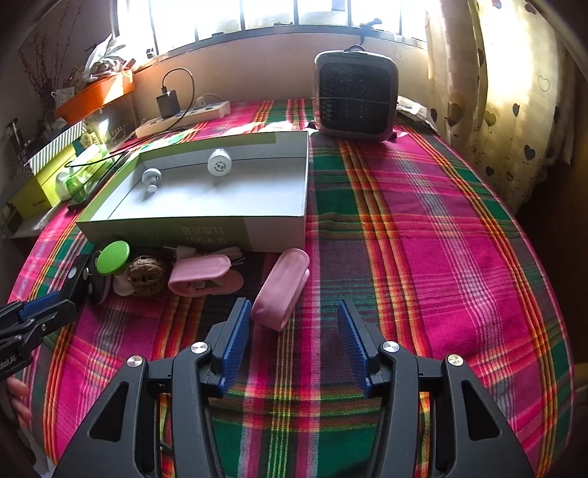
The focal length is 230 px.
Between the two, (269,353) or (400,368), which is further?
(269,353)

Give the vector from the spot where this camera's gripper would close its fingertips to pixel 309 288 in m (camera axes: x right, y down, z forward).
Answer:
(0.010, -0.010, 0.014)

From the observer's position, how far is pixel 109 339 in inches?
4.58

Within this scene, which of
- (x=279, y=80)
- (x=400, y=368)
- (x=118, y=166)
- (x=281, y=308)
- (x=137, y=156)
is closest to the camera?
(x=400, y=368)

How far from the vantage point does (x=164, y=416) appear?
3.40 inches

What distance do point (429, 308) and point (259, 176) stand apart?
0.652ft

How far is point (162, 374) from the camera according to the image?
0.06 meters

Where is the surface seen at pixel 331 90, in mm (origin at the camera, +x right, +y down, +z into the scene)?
(51, -203, 240)

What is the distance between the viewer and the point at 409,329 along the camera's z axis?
119 millimetres

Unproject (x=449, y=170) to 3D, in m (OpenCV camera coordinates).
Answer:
(0.215, -0.105, 0.243)

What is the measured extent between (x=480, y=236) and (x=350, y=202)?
0.451 ft

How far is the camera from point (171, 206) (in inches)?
8.21

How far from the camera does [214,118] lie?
412 mm

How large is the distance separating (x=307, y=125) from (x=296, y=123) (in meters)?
0.03

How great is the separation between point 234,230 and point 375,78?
0.25 metres

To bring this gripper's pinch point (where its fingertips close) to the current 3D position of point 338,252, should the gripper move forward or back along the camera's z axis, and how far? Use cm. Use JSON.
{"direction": "forward", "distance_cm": 3.2}

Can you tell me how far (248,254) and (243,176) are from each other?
10.8 cm

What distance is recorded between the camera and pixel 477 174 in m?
0.24

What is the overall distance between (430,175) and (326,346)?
0.775ft

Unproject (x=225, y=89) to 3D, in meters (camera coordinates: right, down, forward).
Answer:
(-0.179, -0.419, 0.480)

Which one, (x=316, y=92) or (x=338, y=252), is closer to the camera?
(x=338, y=252)

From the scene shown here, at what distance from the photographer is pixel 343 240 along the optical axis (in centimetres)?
16.8

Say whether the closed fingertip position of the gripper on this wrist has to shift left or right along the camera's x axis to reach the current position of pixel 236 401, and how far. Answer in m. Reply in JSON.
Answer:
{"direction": "left", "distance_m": 0.030}

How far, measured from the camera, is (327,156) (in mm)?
259

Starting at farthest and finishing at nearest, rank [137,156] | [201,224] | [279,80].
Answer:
[279,80] → [137,156] → [201,224]

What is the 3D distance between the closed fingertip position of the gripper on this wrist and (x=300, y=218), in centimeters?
5.5

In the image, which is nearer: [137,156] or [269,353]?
[269,353]
